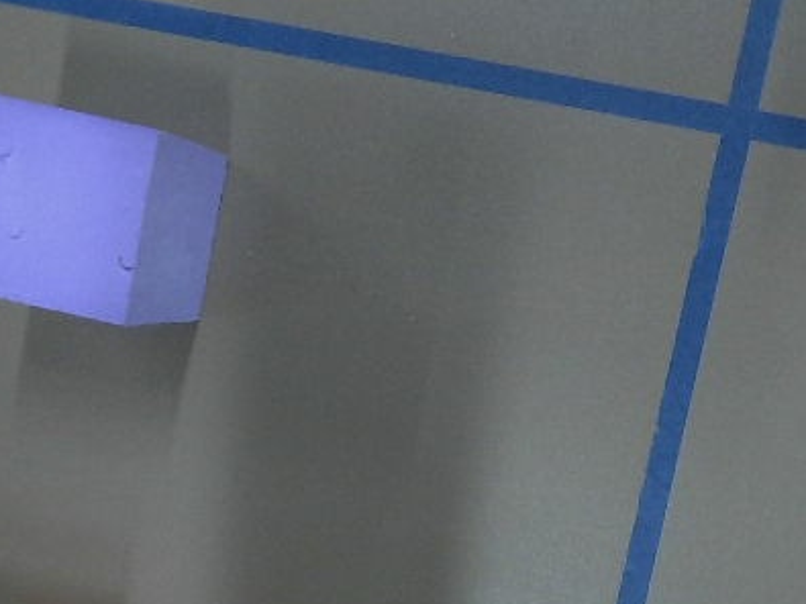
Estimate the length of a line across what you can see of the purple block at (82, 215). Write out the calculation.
Physical size ≈ 5.9 cm
Endpoints: (64, 311), (102, 119)
Apparent size = √((102 − 64)² + (311 − 119)²) = 196 px
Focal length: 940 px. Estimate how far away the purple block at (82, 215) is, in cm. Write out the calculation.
Depth = focal length × physical size / apparent size = 940 × 5.9 / 196 = 28.3 cm
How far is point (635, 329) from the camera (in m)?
0.330
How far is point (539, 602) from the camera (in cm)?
34.1
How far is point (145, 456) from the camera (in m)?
0.351
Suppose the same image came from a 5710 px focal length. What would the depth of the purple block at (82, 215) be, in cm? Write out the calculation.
Depth = focal length × physical size / apparent size = 5710 × 5.9 / 196 = 171.9 cm
